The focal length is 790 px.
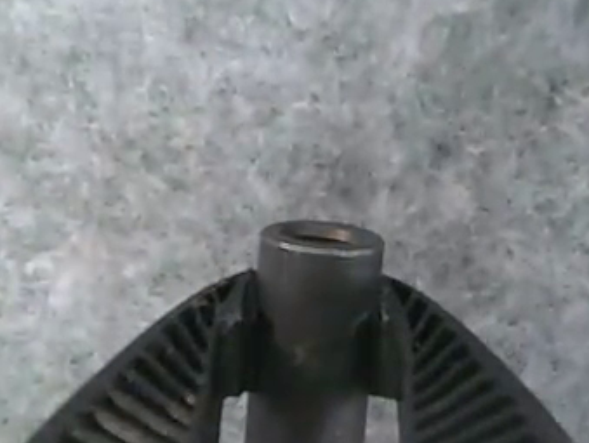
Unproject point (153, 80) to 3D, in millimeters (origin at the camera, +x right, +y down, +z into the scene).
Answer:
(-24, -24, 133)

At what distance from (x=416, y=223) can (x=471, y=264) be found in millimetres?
12

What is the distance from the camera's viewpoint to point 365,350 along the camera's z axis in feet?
0.398

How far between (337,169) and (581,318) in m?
0.051

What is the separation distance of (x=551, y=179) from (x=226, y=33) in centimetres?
6.2

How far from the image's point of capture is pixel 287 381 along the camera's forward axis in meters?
0.119

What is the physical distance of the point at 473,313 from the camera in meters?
0.140

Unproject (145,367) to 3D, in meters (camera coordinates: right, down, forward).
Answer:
(-0.020, 0.019, 0.106)

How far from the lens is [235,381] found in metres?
0.117

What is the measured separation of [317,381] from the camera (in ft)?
0.389

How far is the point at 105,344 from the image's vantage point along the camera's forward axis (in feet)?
0.464

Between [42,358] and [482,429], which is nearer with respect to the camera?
[482,429]

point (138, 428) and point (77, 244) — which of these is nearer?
point (138, 428)

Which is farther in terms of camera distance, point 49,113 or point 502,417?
point 49,113

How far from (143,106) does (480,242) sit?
0.207 feet

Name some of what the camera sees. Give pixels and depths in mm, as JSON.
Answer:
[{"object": "dark sleeve", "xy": [311, 336], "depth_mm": 117}]

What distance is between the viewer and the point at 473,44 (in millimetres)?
131

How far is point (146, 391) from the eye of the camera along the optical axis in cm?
10.2
